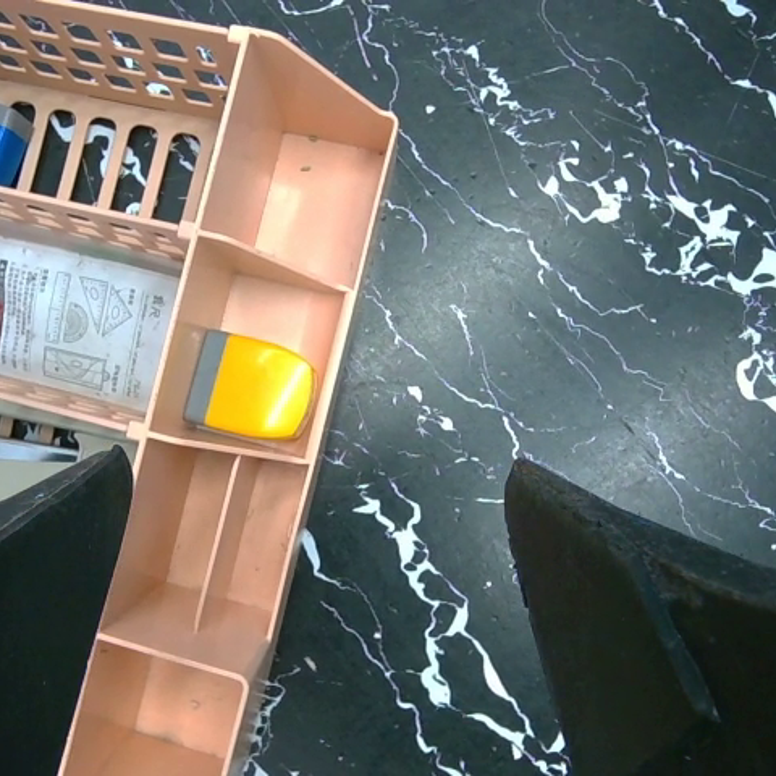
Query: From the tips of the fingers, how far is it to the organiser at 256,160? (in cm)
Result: About 19 cm from the organiser at 256,160.
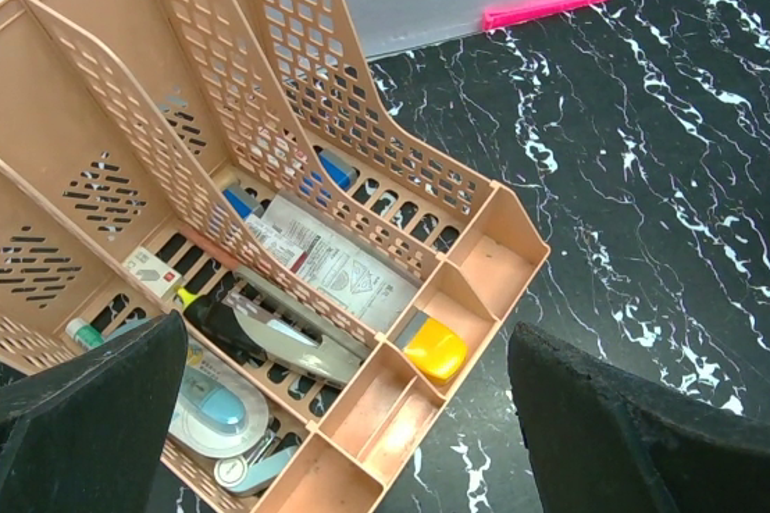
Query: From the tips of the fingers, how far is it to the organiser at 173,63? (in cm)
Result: About 35 cm from the organiser at 173,63.
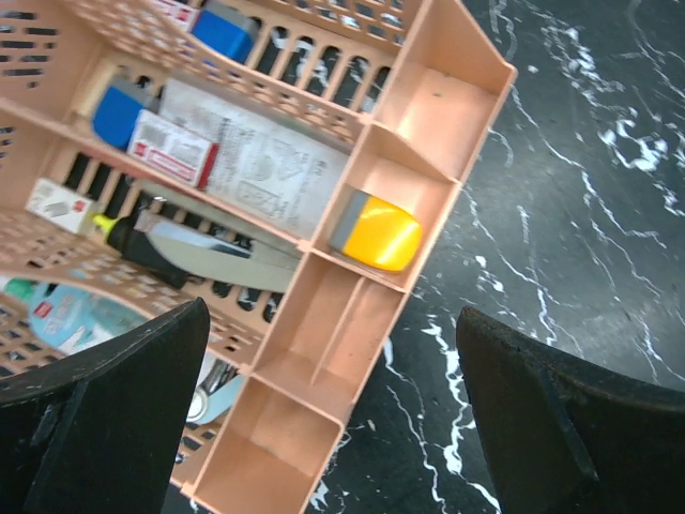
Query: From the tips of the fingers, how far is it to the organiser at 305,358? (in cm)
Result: About 17 cm from the organiser at 305,358.
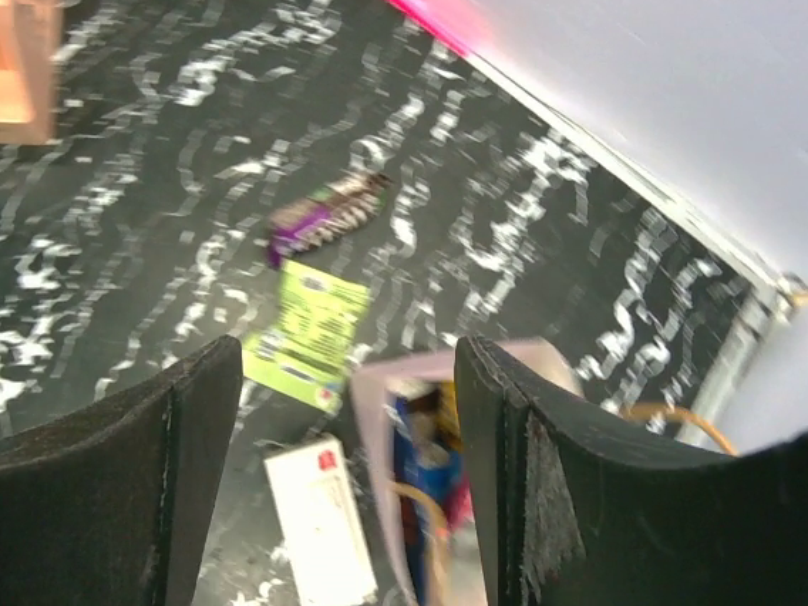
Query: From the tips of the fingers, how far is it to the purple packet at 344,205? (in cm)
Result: About 30 cm from the purple packet at 344,205.
